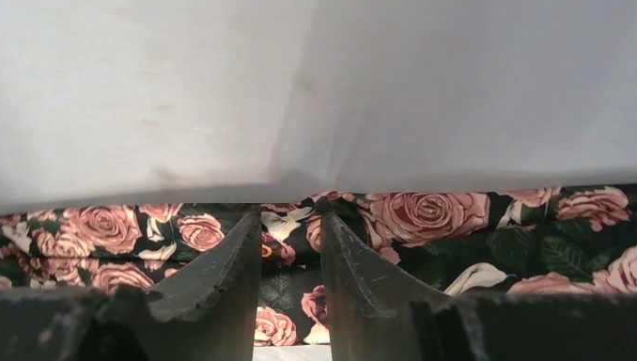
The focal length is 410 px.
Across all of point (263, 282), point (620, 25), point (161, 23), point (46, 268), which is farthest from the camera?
point (46, 268)

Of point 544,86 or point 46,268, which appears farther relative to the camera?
point 46,268

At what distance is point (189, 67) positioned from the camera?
14.1 cm

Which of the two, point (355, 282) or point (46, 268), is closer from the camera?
point (355, 282)

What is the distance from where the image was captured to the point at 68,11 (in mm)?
143

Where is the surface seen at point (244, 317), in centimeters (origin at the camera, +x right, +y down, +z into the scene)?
(-1.8, 3.3, 9.7)

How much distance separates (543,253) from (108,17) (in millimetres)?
170

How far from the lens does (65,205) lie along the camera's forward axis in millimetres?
177

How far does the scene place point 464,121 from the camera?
0.129 metres

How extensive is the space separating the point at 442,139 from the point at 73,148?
14.8cm

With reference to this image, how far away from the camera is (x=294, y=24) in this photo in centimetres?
12.9

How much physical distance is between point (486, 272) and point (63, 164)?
0.571 feet

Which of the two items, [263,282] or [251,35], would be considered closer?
[251,35]

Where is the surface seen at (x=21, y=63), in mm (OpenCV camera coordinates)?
(-121, -48, 155)

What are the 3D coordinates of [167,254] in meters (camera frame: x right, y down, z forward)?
(-0.063, 0.031, 0.166)

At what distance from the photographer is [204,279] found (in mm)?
85

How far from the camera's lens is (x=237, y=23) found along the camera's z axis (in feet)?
0.434

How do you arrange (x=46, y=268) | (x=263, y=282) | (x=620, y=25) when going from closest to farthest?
(x=620, y=25), (x=263, y=282), (x=46, y=268)

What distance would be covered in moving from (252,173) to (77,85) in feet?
0.259

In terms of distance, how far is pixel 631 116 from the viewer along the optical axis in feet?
0.392

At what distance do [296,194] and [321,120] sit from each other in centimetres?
3.0

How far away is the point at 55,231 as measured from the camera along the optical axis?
0.578 ft
